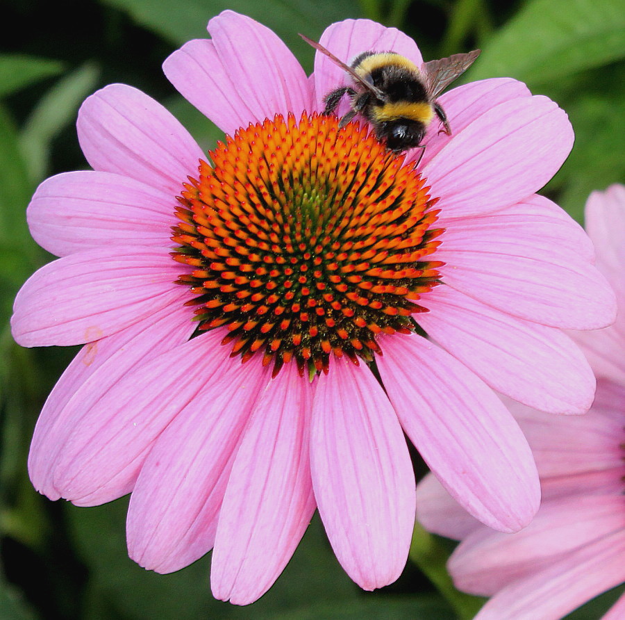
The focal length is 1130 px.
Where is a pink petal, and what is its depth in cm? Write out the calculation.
Location: (267, 493)
Endpoints: (237, 603), (296, 365)
Size in pixels = sqrt((296 - 237)**2 + (603 - 365)**2) = 245 px
Physical size ~ 3.0 cm
Depth = focal length * physical size / size in pixels = 1130 * 3.0 / 245 = 13.8 cm
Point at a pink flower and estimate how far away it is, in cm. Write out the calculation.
Location: (304, 311)
Endpoints: (50, 395), (583, 236)
Size in pixels = sqrt((583 - 50)**2 + (395 - 236)**2) = 556 px
Physical size ~ 7.3 cm
Depth = focal length * physical size / size in pixels = 1130 * 7.3 / 556 = 14.8 cm
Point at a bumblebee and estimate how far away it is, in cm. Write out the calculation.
Location: (396, 93)
Endpoints: (328, 93), (458, 76)
Size in pixels = sqrt((458 - 328)**2 + (93 - 76)**2) = 131 px
Physical size ~ 1.8 cm
Depth = focal length * physical size / size in pixels = 1130 * 1.8 / 131 = 15.5 cm
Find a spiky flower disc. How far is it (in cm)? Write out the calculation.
Location: (306, 240)
Endpoints: (179, 209), (437, 274)
Size in pixels = sqrt((437 - 179)**2 + (274 - 209)**2) = 266 px
Physical size ~ 3.5 cm
Depth = focal length * physical size / size in pixels = 1130 * 3.5 / 266 = 14.9 cm
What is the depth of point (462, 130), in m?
0.156
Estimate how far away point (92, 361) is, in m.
0.148
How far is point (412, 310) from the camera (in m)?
0.149
